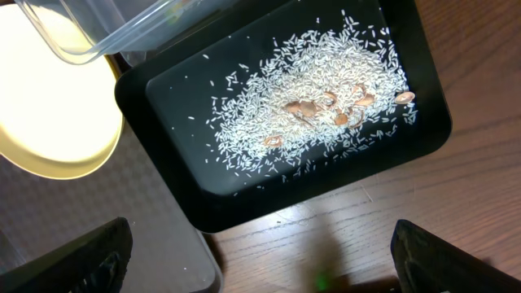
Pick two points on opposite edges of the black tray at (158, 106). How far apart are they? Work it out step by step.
Actual span ≈ 27.0 cm
Edge pixels: (146, 149), (426, 43)
Apparent span = √((426 − 146)² + (149 − 43)²) = 299 px
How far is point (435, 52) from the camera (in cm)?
24.7
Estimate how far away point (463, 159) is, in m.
0.274
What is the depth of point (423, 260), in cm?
7.7
